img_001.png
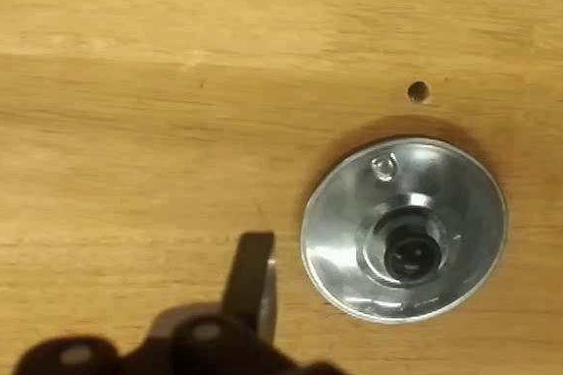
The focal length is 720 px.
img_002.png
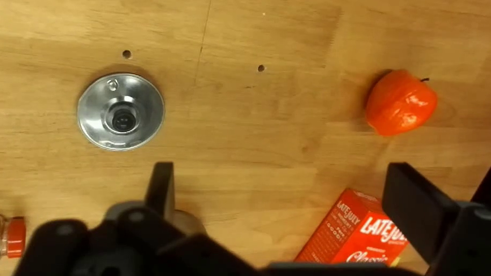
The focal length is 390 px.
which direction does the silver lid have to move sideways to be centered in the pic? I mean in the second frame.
Right.
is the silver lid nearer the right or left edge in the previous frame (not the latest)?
Right.
